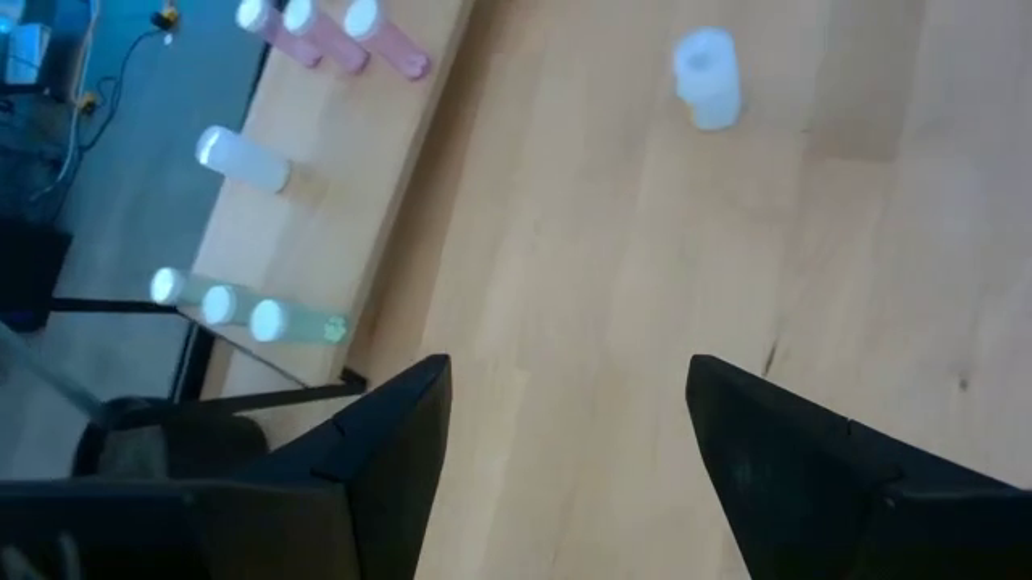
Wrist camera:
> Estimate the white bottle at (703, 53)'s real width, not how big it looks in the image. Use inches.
1.4
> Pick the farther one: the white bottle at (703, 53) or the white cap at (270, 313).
white cap
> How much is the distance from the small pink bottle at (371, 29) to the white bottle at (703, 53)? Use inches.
8.1
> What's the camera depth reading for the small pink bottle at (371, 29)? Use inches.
13.1
